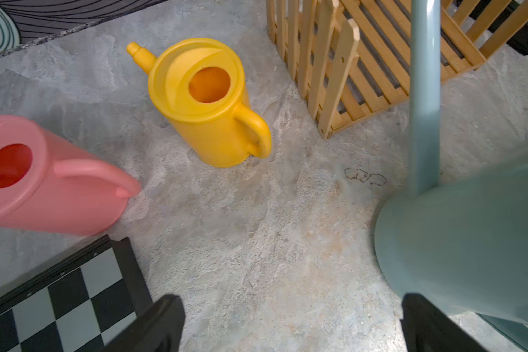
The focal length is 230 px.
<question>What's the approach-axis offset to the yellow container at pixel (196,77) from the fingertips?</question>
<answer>Approx. 18.7 cm.</answer>
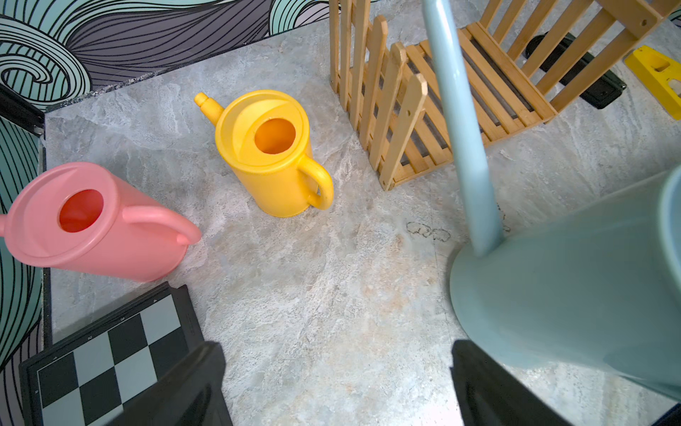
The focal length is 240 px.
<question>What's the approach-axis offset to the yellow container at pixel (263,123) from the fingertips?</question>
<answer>Approx. 19.3 cm.</answer>
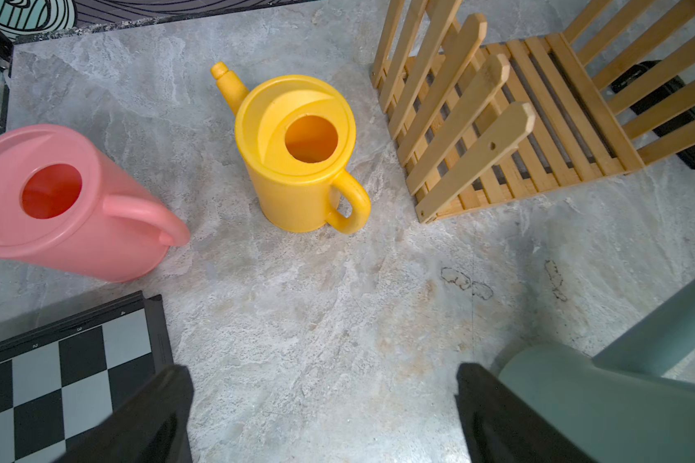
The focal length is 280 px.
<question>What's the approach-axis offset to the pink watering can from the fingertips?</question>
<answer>Approx. 12.5 cm.</answer>
